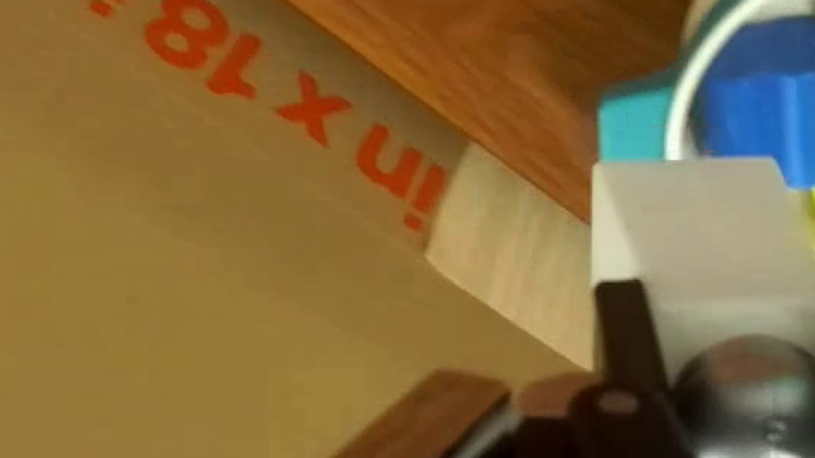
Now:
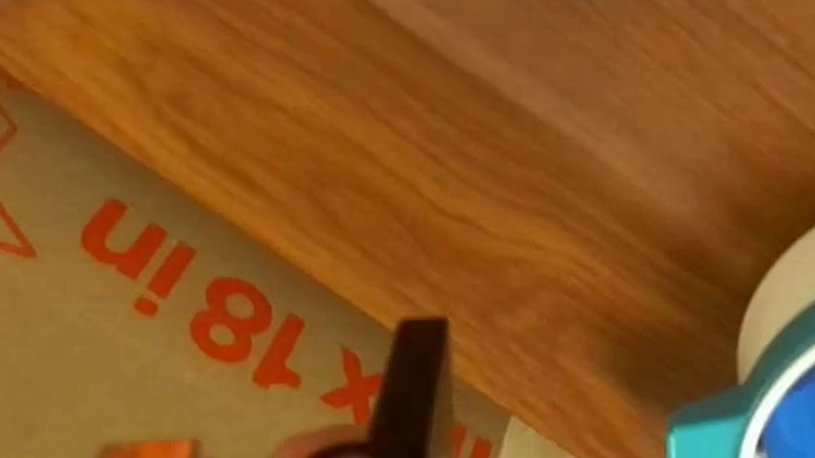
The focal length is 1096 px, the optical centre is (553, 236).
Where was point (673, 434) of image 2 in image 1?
[603, 109]
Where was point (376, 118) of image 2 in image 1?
out of view
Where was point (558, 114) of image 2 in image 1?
out of view
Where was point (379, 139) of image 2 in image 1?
out of view
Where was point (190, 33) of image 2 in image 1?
out of view
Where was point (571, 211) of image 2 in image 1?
out of view
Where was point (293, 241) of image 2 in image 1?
out of view
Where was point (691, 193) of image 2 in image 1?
out of view
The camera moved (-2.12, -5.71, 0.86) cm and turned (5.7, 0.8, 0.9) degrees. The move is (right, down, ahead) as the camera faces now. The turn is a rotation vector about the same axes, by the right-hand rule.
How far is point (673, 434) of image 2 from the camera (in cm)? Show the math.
In image 1: (603, 109)
Lens distortion: small
Corrected for the turn = (603, 109) rotated by (-5.7, -0.8, -0.9) degrees = (586, 218)
Parallax in y = 218 - 434 = -216 px
Pixels from centre = 218 - 236 = -18 px
Depth = (focal length * move down - pixels from centre * move ahead) / parallax = (1096 * (-5.71) - (-18) * 0.86) / (-216) = (-6258.16 - (-15.48)) / (-216) = -6242.68 / (-216) = 28.9 cm
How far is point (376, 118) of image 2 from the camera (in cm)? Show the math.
In image 1: out of view, so can't triangulate
Estimated depth ~ 31.6 cm
